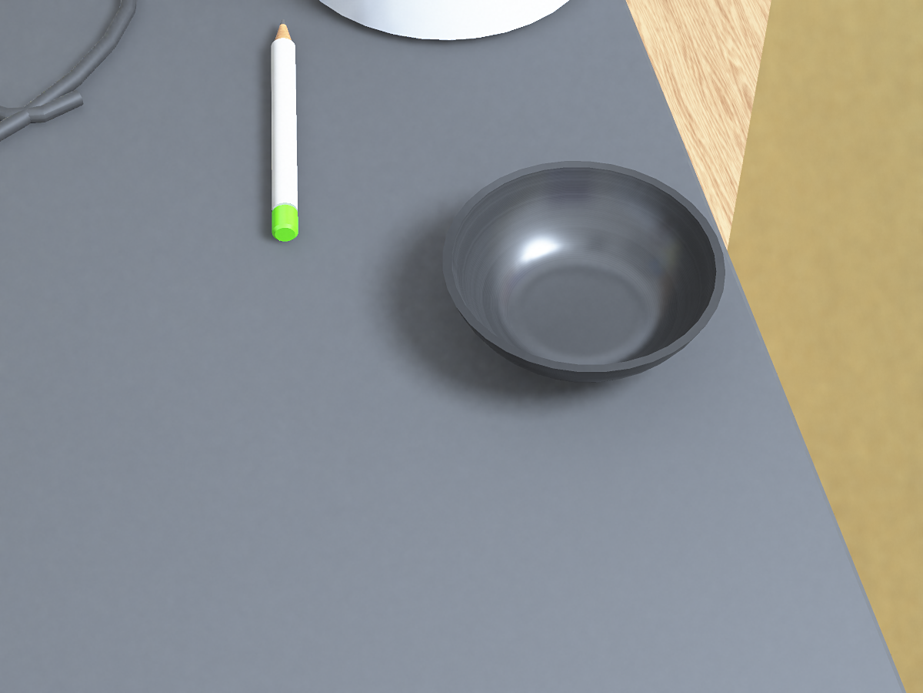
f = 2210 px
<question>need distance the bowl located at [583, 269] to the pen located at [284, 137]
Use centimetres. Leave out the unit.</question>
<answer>11.9</answer>
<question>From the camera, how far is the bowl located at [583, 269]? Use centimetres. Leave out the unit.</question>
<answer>75.7</answer>
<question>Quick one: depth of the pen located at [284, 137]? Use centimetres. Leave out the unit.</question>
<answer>78.7</answer>
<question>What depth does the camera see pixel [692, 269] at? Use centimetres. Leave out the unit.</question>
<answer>74.0</answer>
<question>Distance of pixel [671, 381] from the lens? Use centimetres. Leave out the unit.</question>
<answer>73.2</answer>
